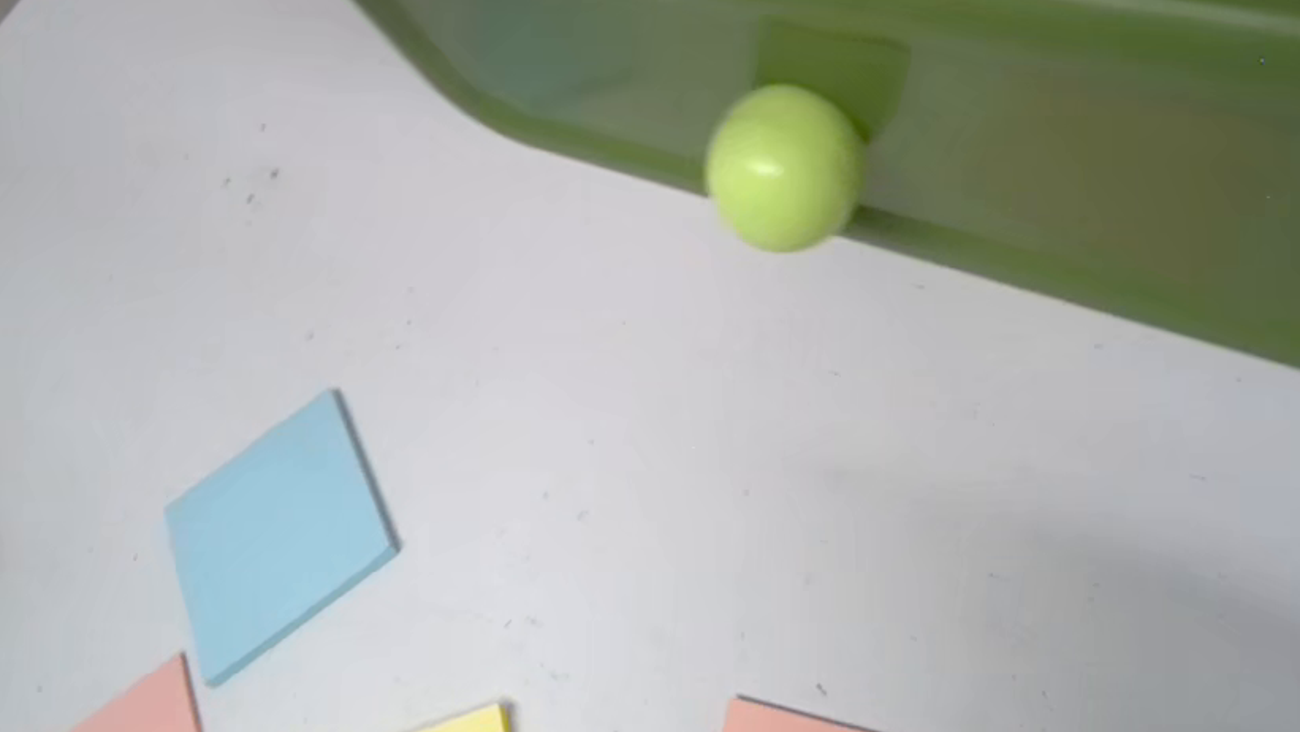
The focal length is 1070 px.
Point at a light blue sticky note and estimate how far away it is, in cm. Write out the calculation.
Location: (277, 531)
Endpoints: (184, 601), (366, 469)
Span in pixels = sqrt((366 - 184)**2 + (601 - 469)**2) = 225 px
Physical span ~ 7.9 cm
Distance from the camera = focal length * physical span / span in pixels = 1070 * 7.9 / 225 = 37.6 cm
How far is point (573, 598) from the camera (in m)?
0.337
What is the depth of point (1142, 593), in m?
0.282
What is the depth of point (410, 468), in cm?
38.2
